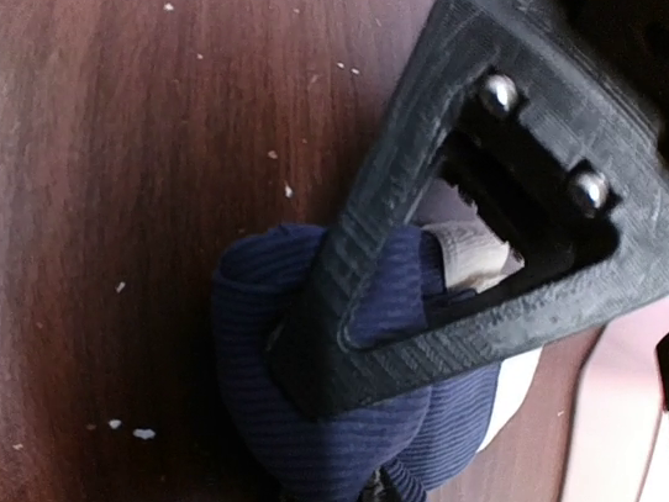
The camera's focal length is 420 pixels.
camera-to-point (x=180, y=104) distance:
8 centimeters
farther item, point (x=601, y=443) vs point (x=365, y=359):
point (x=601, y=443)
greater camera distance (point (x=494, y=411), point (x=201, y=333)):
point (x=494, y=411)
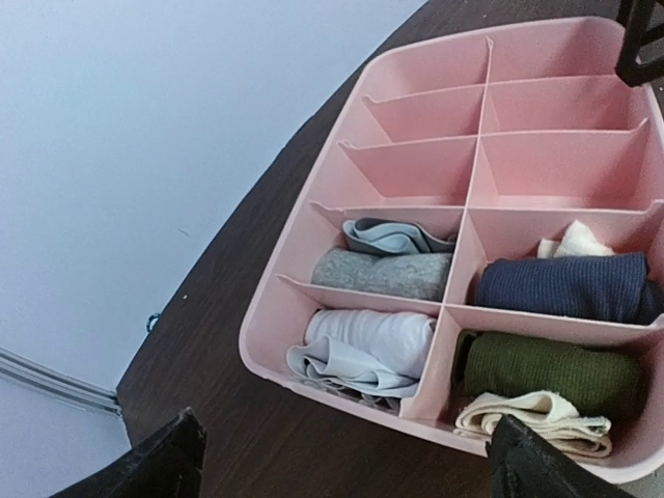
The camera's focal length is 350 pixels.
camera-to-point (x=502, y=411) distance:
14 centimeters
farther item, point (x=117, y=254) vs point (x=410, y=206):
point (x=117, y=254)
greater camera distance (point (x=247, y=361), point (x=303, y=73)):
point (x=303, y=73)
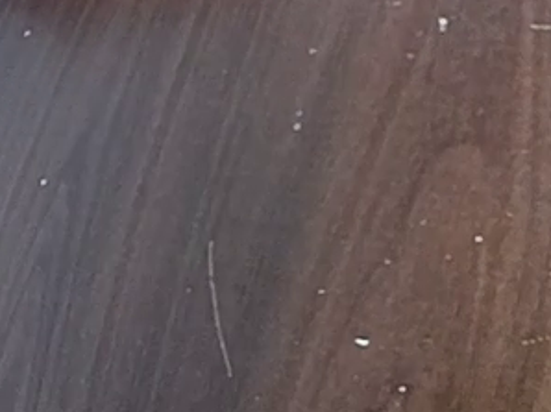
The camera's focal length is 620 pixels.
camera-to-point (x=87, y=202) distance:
30 centimeters
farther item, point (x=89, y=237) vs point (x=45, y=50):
point (x=45, y=50)
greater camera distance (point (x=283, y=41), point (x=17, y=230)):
point (x=17, y=230)
